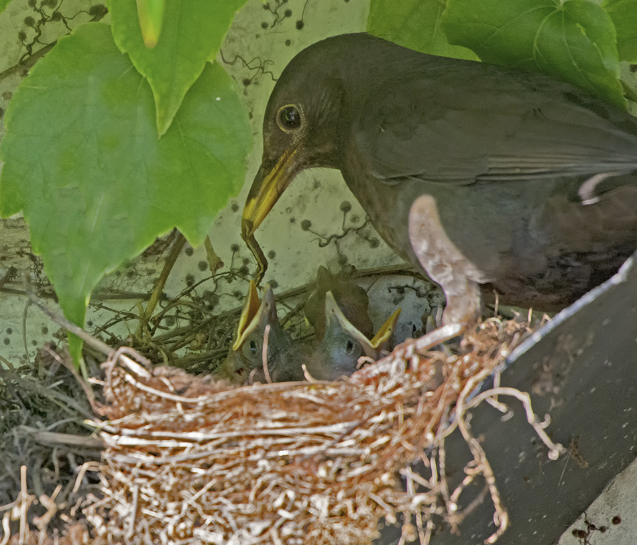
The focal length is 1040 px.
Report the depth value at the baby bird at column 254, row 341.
332 millimeters
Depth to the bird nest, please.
250 millimeters
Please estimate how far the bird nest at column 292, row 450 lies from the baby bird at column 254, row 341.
86 millimeters
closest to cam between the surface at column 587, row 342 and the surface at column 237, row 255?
The surface at column 587, row 342
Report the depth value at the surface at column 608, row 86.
287 millimeters
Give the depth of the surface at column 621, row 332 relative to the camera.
253 millimeters
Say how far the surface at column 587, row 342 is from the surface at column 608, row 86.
79 millimeters
